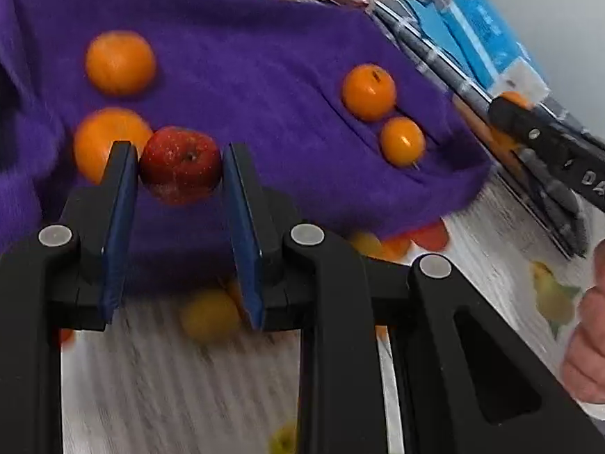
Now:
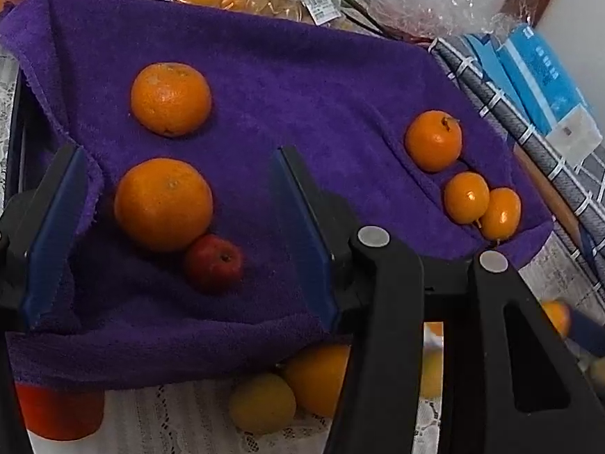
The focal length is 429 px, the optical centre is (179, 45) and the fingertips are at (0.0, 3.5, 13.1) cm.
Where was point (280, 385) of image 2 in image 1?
[224, 299]
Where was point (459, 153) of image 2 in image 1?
[393, 103]
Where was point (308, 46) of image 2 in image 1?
[249, 14]
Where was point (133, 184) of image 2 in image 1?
[87, 132]
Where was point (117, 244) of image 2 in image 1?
[76, 181]
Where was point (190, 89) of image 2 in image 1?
[137, 54]
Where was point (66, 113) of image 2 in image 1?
[32, 82]
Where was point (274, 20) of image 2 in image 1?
out of view
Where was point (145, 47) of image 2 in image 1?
[99, 22]
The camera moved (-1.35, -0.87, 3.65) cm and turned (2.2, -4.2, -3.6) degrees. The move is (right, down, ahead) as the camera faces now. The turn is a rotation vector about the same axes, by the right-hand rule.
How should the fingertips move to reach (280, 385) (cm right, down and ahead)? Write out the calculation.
In image 1: (224, 299)
Lens distortion: too large to triangulate
Estimated depth ≈ 11.3 cm
Right of the camera ≈ 3.6 cm
Down from the camera ≈ 12.1 cm
Offset = (right, down, depth) - fingertips = (3.6, 12.1, 11.3) - (0.0, 3.5, 13.1) = (3.6, 8.6, -1.8) cm
Would the fingertips close on that exact spot? no
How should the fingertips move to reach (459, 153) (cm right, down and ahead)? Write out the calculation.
In image 1: (393, 103)
Lens distortion: too large to triangulate
Estimated depth ≈ 24.1 cm
Right of the camera ≈ 19.2 cm
Down from the camera ≈ 7.5 cm
Offset = (right, down, depth) - fingertips = (19.2, 7.5, 24.1) - (0.0, 3.5, 13.1) = (19.2, 4.0, 11.0) cm
Would the fingertips close on that exact spot? no
